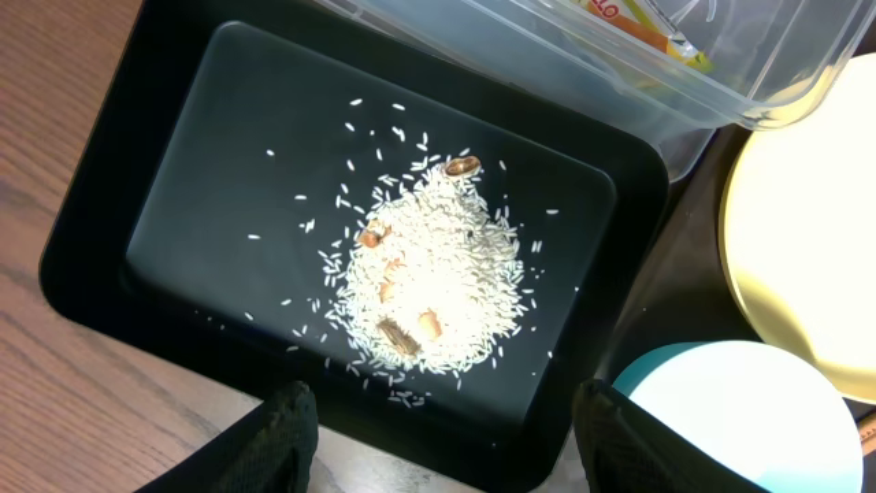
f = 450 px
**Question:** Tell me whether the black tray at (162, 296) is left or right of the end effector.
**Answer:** left

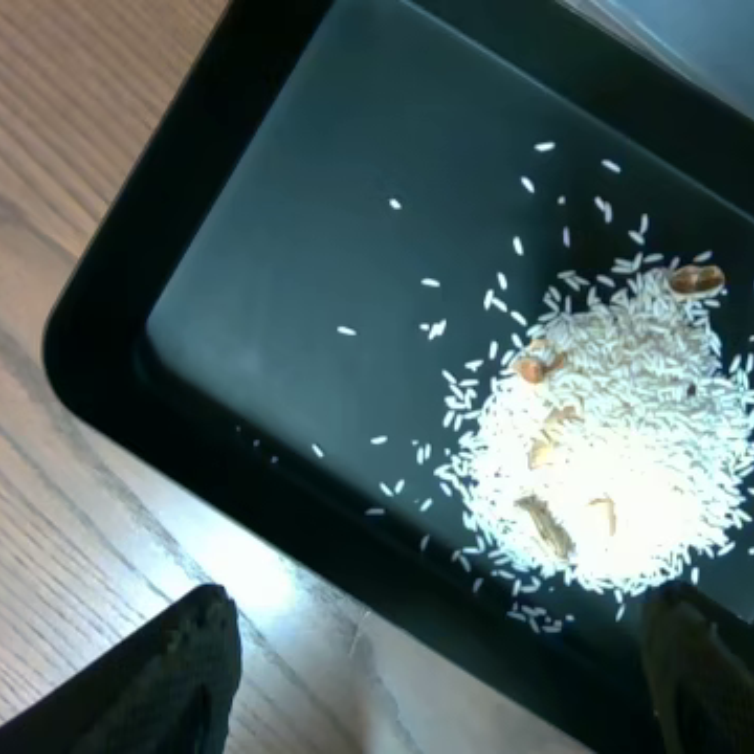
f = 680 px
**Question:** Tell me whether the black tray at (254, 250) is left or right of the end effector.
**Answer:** left

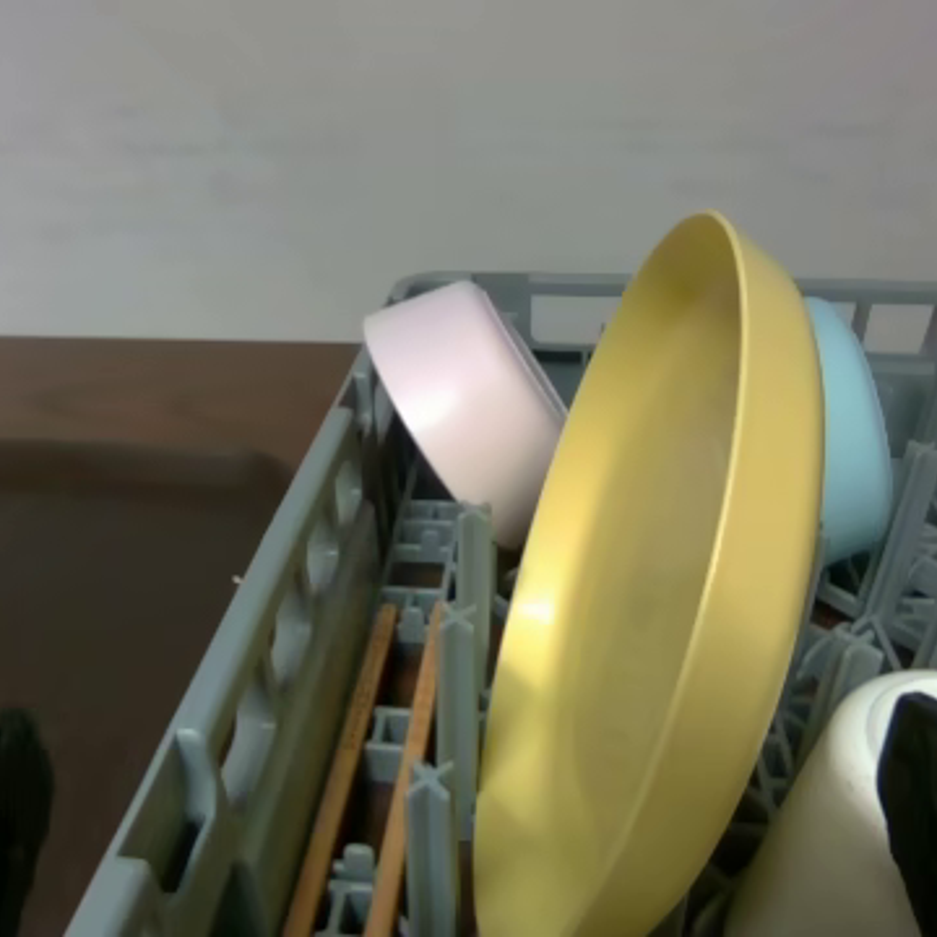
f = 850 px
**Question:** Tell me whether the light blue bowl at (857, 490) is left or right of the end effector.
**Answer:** right

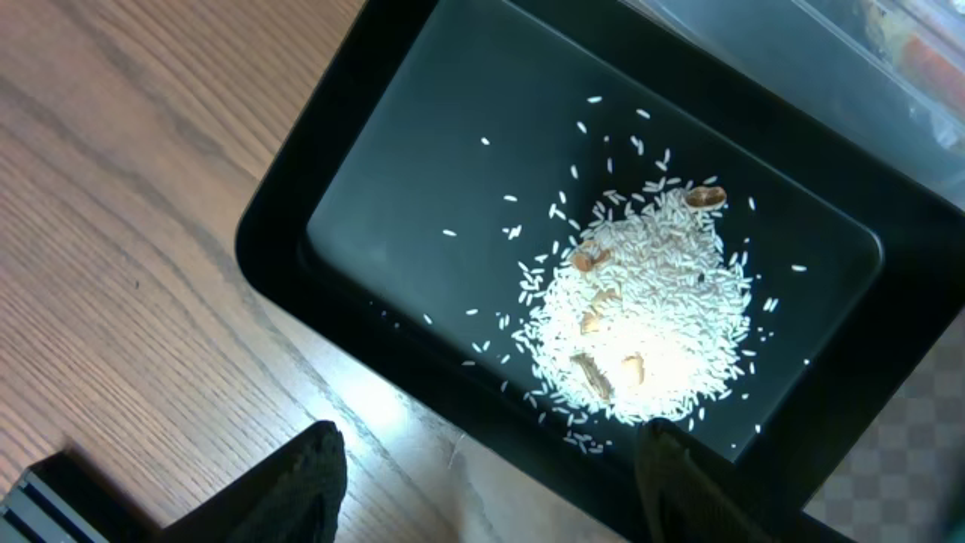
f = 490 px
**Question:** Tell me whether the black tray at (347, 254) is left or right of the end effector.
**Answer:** left

